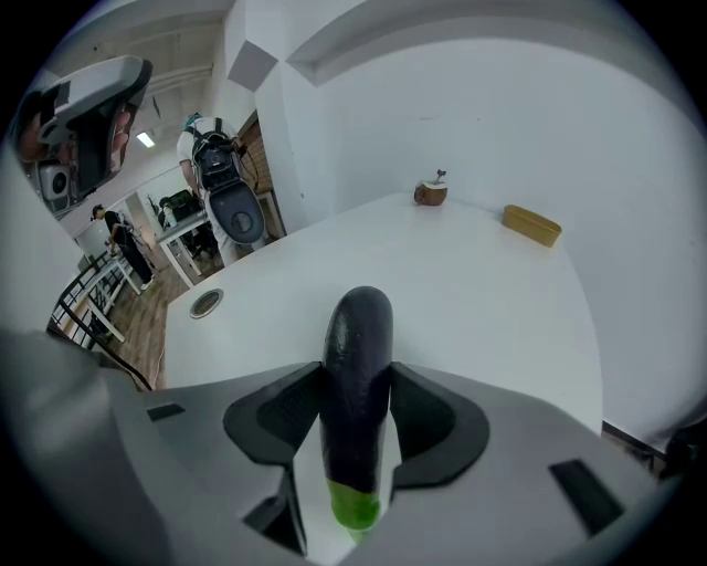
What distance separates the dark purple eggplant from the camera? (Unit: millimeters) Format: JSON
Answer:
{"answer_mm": 92}
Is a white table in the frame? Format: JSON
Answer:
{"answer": true}
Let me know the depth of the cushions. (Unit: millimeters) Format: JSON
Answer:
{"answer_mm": null}
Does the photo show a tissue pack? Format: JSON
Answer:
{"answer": false}
